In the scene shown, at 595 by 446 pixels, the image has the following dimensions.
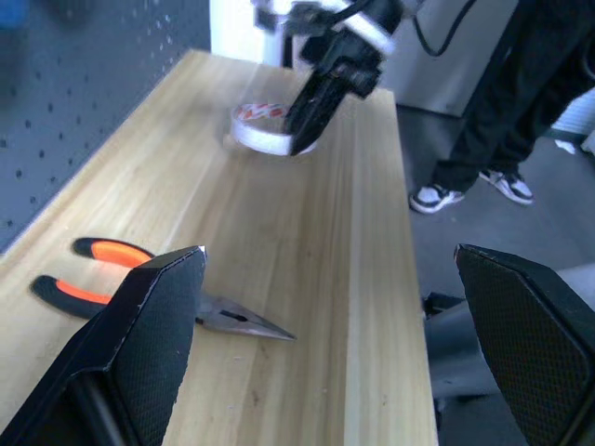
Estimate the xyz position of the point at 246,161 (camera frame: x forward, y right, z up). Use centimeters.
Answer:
(34.6, -4.7, 6.1)

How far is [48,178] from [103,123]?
3.27 inches

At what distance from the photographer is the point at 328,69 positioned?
282 millimetres

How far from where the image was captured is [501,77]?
3.744ft

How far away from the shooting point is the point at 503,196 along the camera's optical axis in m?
1.405

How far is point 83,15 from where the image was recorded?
27.6cm

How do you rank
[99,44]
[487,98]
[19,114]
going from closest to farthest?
[19,114]
[99,44]
[487,98]

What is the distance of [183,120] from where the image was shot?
0.376m

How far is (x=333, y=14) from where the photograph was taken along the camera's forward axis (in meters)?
0.264

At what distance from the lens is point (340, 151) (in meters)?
0.380

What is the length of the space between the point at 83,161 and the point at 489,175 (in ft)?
4.813

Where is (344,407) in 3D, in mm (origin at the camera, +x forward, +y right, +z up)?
(206, 27, -104)

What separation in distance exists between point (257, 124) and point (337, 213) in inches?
5.36

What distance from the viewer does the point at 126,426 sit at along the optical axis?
0.062 m

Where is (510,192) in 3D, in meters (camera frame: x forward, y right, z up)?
(1.376, 0.816, 0.125)

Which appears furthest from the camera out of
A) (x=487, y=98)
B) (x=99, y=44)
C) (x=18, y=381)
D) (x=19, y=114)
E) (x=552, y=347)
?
(x=487, y=98)

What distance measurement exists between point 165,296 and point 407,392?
19.1 centimetres

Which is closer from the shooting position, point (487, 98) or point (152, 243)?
point (152, 243)

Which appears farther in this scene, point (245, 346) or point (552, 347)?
point (245, 346)

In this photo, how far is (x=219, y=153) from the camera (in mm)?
347

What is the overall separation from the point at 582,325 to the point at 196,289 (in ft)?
0.272

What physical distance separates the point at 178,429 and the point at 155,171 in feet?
0.690

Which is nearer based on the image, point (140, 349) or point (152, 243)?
point (140, 349)
